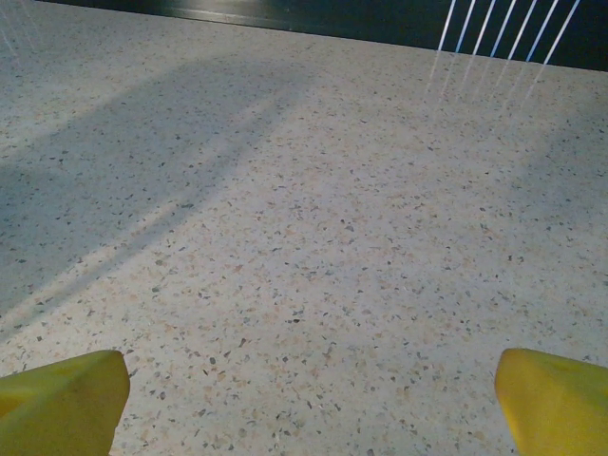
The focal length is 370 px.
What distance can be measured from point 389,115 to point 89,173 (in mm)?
231

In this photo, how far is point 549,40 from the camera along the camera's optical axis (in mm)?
376

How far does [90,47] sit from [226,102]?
0.175 meters

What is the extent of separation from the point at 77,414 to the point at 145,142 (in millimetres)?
233

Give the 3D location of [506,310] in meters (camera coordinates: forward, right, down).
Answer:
(0.193, 0.105, 0.041)

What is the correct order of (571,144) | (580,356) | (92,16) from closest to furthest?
(580,356) < (571,144) < (92,16)

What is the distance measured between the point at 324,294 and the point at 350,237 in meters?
0.044

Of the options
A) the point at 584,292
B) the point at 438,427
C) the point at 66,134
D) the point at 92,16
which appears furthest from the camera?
the point at 92,16

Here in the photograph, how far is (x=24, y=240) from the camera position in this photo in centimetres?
20.8

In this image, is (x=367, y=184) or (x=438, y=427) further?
(x=367, y=184)

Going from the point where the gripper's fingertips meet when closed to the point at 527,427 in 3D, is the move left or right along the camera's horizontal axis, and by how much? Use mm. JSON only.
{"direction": "right", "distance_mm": 48}

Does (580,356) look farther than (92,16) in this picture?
No

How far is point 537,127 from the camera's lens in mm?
309

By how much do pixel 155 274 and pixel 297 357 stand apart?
8.8 centimetres

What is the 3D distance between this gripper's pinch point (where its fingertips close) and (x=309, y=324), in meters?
0.091

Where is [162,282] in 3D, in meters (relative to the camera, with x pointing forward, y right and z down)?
(0.195, -0.075, 0.027)

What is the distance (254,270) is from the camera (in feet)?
0.665

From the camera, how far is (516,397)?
85 mm

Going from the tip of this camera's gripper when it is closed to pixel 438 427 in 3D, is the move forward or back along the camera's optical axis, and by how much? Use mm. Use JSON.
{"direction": "forward", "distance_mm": 61}

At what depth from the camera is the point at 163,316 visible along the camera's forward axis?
18.2 centimetres

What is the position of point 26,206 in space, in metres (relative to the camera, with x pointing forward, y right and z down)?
(0.226, -0.171, -0.015)

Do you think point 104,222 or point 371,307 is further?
point 104,222

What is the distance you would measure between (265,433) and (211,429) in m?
0.022

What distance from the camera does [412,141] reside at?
0.288m

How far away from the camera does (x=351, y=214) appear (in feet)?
0.765

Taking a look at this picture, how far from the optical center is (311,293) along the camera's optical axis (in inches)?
7.66

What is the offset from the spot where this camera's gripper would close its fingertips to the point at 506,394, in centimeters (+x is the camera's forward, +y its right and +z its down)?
(-0.4, 4.7, 0.5)
